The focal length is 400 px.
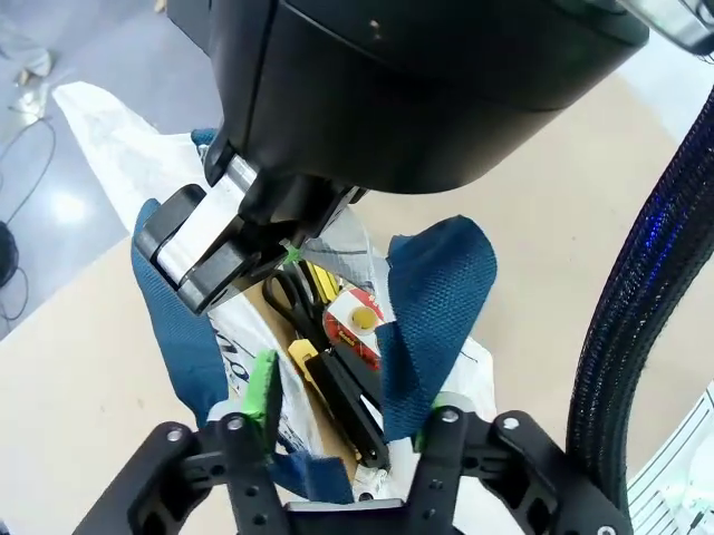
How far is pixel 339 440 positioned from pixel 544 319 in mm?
254

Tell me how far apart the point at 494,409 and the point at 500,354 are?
0.191 ft

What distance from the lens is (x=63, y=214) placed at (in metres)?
1.431

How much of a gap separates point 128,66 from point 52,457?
6.462ft

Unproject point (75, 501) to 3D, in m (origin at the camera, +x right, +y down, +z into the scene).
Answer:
(-0.357, 0.291, 0.363)

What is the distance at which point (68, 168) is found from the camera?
1.491 metres

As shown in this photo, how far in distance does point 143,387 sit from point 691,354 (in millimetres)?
682

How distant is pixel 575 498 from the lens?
0.071m

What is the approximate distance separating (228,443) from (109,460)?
16.61 inches

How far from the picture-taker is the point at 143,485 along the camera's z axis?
78mm

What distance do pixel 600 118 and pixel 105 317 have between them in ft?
2.341

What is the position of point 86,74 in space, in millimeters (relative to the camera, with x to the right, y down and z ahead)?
(-1463, -1076, 1658)

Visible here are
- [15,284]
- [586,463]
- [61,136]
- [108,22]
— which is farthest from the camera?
[108,22]

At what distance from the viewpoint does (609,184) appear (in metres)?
0.451

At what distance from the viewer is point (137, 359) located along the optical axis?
41.0 cm

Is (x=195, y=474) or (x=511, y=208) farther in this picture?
(x=511, y=208)

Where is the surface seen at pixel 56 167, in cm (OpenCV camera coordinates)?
(-141.8, -49.5, 149.7)

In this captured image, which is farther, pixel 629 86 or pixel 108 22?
pixel 108 22

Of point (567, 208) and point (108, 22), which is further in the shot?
point (108, 22)

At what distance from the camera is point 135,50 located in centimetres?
167.9

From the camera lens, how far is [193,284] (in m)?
0.091

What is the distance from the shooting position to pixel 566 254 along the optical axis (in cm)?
42.9

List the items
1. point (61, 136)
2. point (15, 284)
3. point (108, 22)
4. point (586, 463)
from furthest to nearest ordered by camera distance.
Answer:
point (108, 22) > point (61, 136) > point (15, 284) > point (586, 463)
